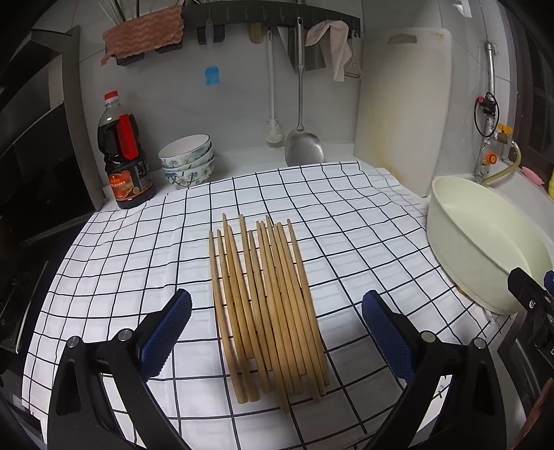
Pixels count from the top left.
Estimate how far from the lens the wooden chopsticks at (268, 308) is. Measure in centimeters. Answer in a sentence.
The wooden chopsticks at (268, 308) lies at roughly 20.4 centimeters from the camera.

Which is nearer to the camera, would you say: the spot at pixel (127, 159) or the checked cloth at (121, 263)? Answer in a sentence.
The nearer to the camera, of the spot at pixel (127, 159) and the checked cloth at (121, 263), is the checked cloth at (121, 263).

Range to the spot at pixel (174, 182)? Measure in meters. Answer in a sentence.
The z-distance from the camera to the spot at pixel (174, 182) is 0.382 meters.

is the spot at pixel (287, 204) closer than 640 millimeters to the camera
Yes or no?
yes

